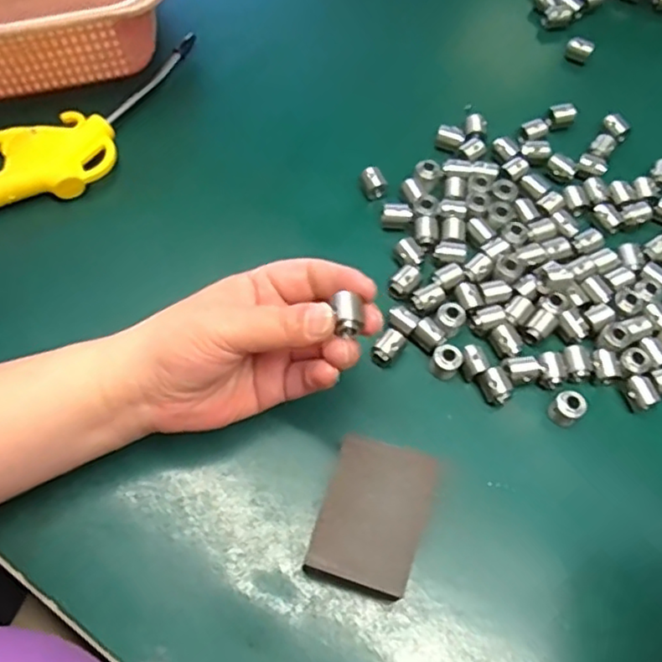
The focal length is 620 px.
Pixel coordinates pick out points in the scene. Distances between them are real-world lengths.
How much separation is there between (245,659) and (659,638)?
204mm

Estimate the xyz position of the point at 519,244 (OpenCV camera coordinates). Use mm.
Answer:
(118, -55, 393)

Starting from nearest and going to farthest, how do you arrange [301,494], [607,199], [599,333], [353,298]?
[353,298]
[301,494]
[599,333]
[607,199]

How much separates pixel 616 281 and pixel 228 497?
0.26 meters

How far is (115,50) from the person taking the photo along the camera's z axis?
419mm

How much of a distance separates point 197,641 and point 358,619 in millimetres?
78

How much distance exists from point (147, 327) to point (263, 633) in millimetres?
157

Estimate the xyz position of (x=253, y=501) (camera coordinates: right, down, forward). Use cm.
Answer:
(-4.1, 9.0, 32.9)

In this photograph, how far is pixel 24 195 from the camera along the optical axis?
411mm

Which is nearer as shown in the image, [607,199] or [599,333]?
[599,333]

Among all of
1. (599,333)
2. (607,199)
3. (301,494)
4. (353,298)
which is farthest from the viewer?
(607,199)

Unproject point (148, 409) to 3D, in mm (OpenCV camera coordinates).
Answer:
(-88, 38, 300)

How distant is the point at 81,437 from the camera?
299 mm

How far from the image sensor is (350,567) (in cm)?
29.4

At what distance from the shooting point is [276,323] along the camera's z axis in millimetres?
278

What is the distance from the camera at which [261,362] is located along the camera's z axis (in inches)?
12.39

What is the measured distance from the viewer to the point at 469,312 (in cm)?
37.2

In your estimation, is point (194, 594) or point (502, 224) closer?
point (194, 594)

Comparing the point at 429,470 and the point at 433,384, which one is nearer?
the point at 429,470

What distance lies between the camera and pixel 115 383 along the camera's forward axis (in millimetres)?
292

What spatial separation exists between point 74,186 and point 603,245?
343 millimetres

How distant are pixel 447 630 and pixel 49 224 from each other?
344 mm

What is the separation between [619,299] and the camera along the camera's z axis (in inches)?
14.88
